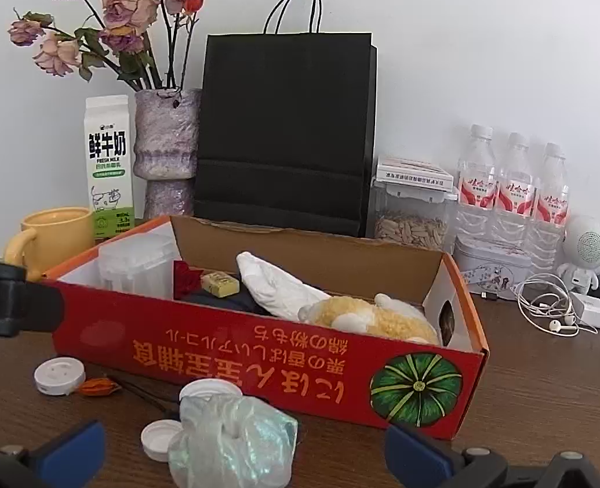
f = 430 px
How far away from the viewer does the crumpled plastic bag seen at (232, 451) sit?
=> The depth is 17.9cm.
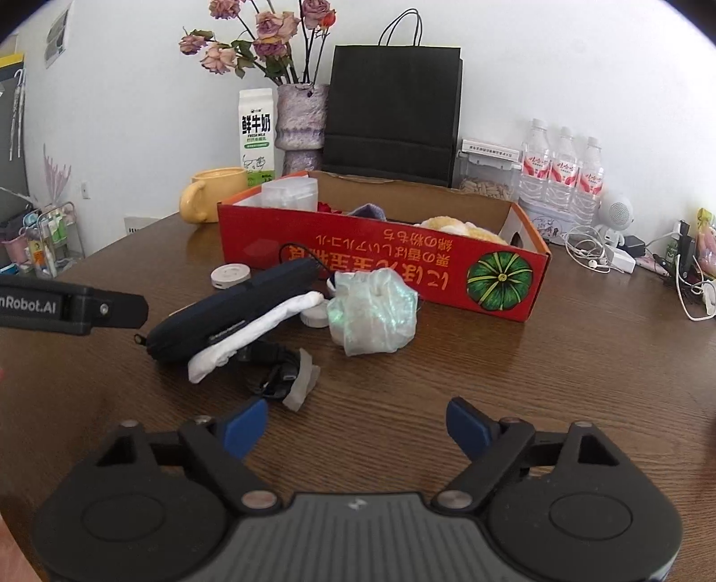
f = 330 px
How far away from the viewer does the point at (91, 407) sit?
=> The depth is 17.0cm.
